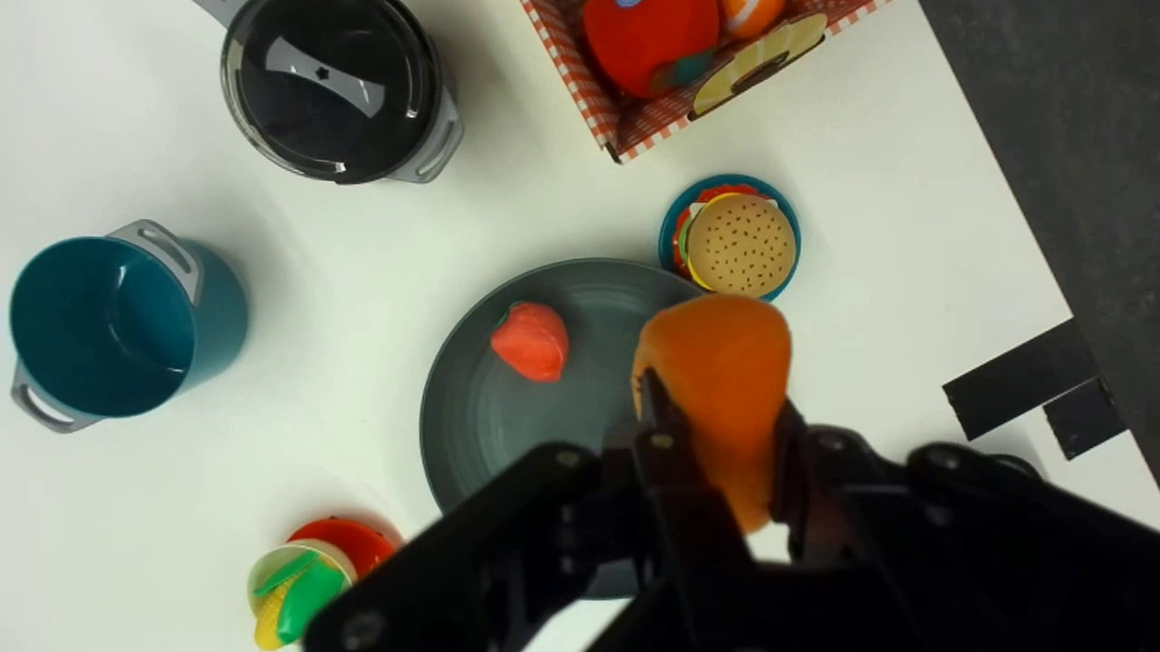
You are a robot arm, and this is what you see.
If a person carried the orange plushie at pixel (714, 340) to the grey plate at pixel (493, 413), would they be moving it farther from the camera or closer to the camera?
Farther.

Taking the orange plushie at pixel (714, 340) as the reference point, is the grey plate at pixel (493, 413) to the right or to the left in the picture?
Left.

To land on the grey plate at pixel (493, 413), should the teal pot at pixel (127, 311) move up or down on screen?
Down.

would the orange plushie at pixel (714, 340) travel farther from the camera or closer to it on its way to the teal pot at pixel (127, 311)?
Farther.

